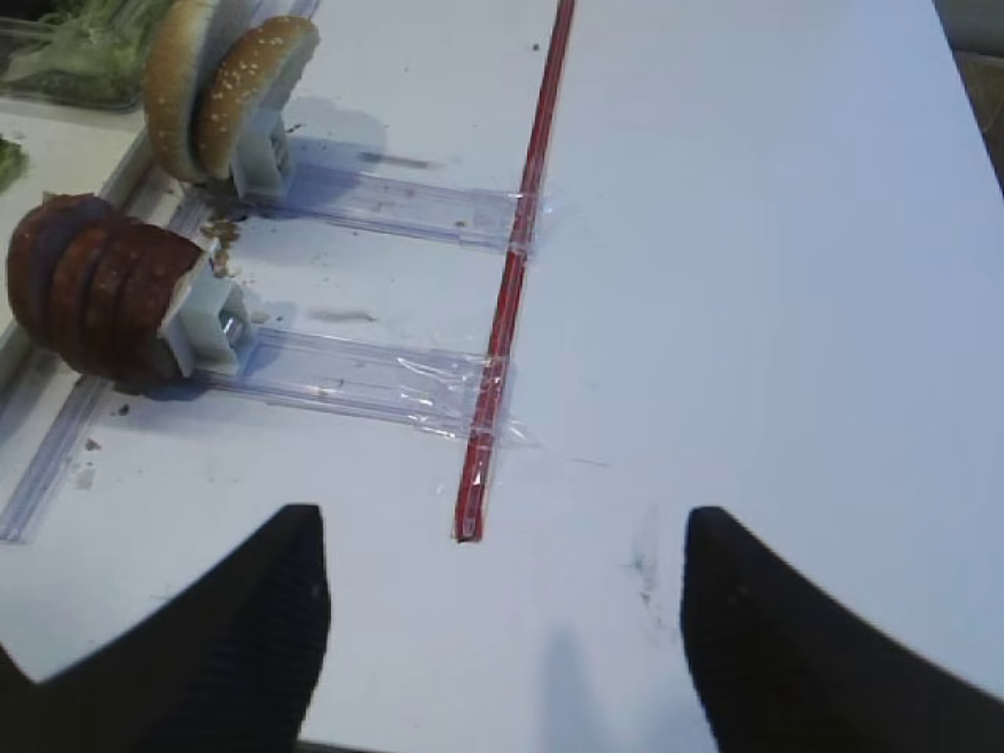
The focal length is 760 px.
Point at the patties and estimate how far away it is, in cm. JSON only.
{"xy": [102, 289], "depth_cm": 28.4}
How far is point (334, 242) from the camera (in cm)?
38.4
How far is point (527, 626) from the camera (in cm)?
28.1
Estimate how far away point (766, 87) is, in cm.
48.6
